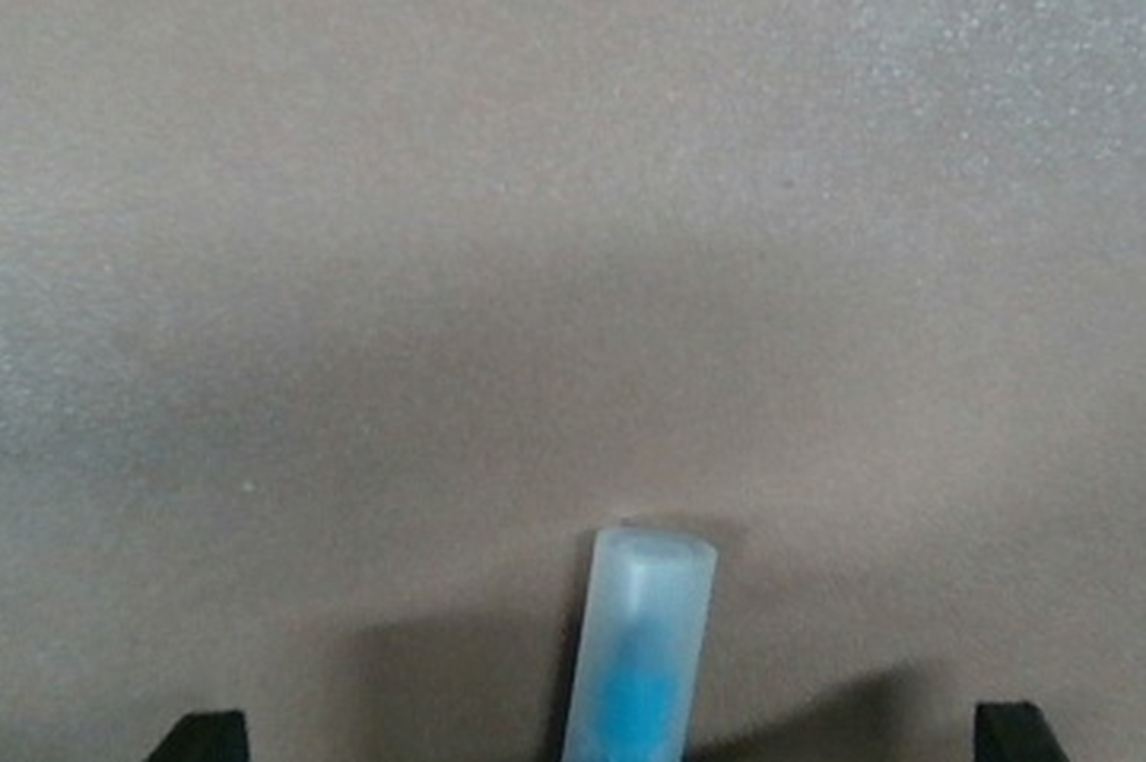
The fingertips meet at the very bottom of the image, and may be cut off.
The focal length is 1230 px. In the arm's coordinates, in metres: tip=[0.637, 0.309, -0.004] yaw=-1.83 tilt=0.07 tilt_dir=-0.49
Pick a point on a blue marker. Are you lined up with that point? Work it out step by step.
Blue marker: at (649, 576)
Going straight down, the gripper lands at: (615, 728)
Offset right in the image ≈ 0.006 m
Offset up in the image ≈ 0.022 m
Image right, in the arm's axes = (cos(yaw), sin(yaw)) = (cos(-1.83), sin(-1.83)) = (-0.256, -0.967)
Image up, in the arm's axes = (-sin(yaw), cos(yaw)) = (0.967, -0.256)
Move = offset right · image right + offset up · image up = 0.006 · (-0.256, -0.967) + 0.022 · (0.967, -0.256) = (0.020, -0.011) m
New position = tip + move = (0.637, 0.309) + (0.020, -0.011) = (0.657, 0.298) m
Length of the move = √(0.020² + (-0.011)²) = 0.023 m
Lined up (within 0.02 m)? 0.023 ≥ 0.02, so no
